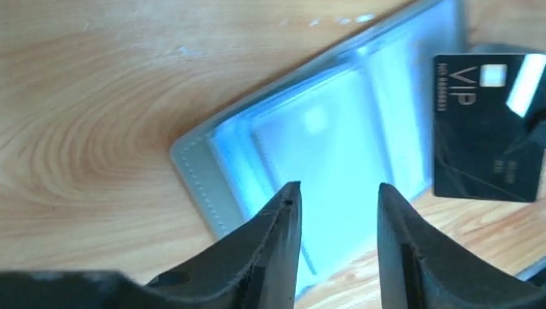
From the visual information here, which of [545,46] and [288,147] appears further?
[545,46]

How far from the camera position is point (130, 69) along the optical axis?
0.149 metres

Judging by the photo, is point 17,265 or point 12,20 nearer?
point 12,20

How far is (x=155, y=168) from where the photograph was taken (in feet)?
0.541

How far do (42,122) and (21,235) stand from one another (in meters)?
0.037

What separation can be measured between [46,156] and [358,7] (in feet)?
0.418

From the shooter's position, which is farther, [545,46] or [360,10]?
[545,46]

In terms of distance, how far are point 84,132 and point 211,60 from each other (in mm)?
46

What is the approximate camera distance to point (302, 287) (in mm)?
213

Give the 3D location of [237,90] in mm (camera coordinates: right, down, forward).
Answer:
(-13, -24, 171)

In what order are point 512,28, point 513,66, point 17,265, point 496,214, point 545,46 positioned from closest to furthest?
point 17,265, point 513,66, point 512,28, point 545,46, point 496,214

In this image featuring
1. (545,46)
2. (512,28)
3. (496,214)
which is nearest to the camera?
(512,28)

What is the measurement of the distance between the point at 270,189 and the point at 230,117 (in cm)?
3.4

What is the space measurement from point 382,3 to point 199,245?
12.8 cm

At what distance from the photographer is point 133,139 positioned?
158 mm

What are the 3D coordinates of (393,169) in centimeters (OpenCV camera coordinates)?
(6.0, 0.8, 21.8)

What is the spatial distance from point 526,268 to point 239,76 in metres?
0.339

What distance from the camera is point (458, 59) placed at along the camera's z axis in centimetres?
18.8

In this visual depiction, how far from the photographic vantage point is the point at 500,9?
236 millimetres

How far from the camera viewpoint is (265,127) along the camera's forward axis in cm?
17.4

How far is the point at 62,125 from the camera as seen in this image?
0.477 ft

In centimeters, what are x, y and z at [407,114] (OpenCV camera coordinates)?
(6.6, -1.9, 21.2)

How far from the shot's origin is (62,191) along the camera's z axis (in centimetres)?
15.2
